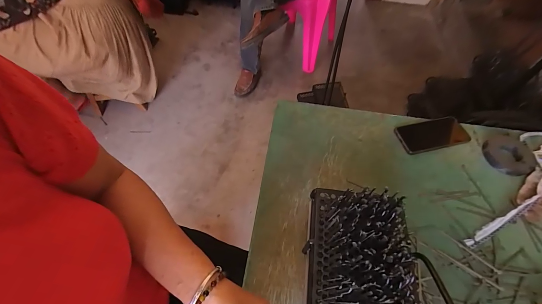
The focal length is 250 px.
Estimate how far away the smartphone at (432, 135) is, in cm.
57.5
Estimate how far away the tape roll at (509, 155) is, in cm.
55.1
